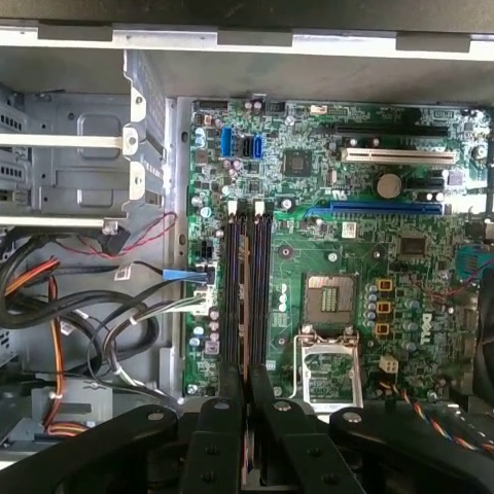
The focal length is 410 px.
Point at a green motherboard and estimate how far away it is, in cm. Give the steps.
Location: (360, 187)
Endpoints: (188, 248), (486, 259)
Apparent span = sqrt((486 - 188)**2 + (259 - 248)**2) = 298 px
True span ~ 23.5 cm
Distance from the camera = focal length * true span / apparent span = 410 * 23.5 / 298 = 32.3 cm
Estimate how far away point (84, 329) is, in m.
0.32
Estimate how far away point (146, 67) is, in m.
0.23
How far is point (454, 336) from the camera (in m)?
0.34
